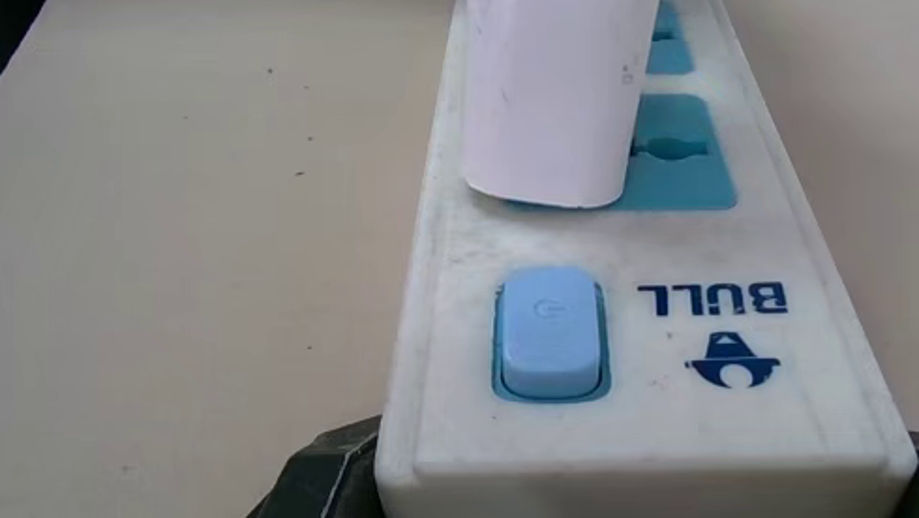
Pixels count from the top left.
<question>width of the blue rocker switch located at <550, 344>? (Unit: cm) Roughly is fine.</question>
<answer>1</answer>
